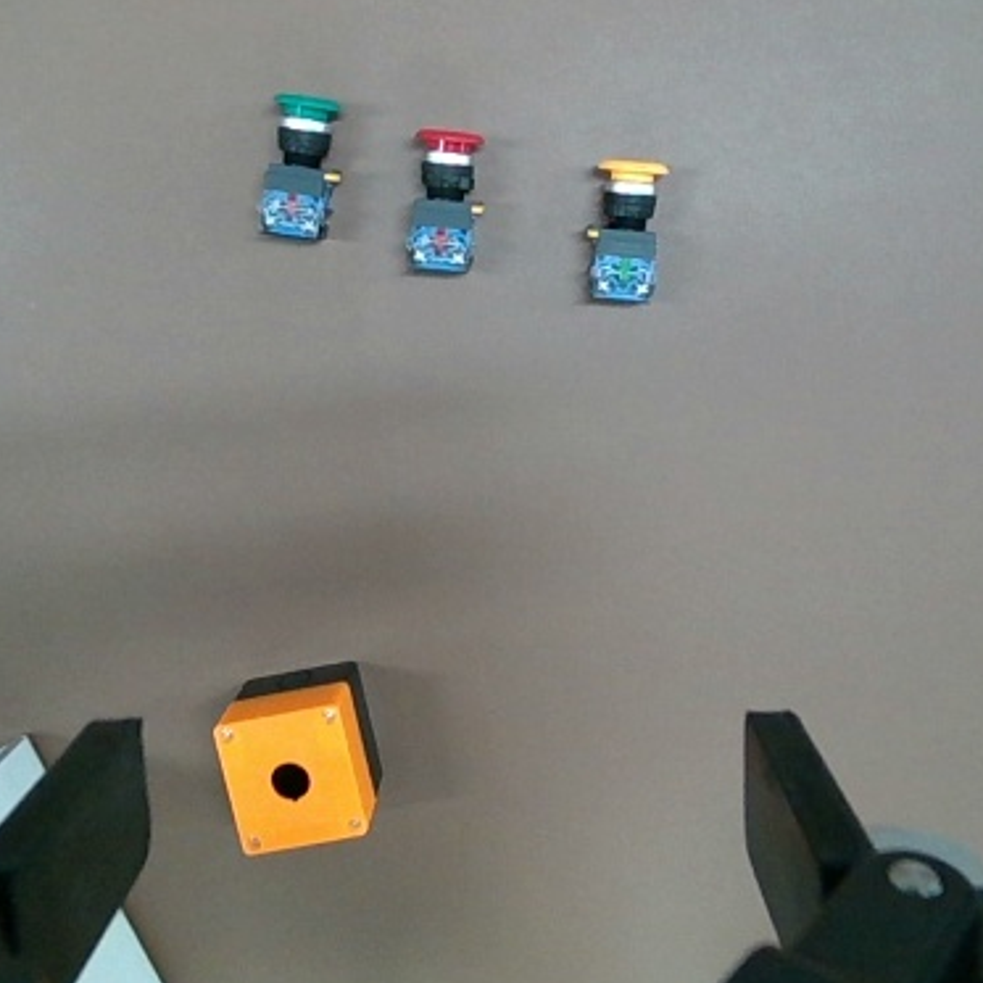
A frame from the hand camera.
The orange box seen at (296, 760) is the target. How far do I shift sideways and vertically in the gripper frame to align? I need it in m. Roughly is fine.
Left by 0.10 metres, down by 0.20 metres
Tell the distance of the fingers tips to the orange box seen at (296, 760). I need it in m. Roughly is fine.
About 0.44 metres
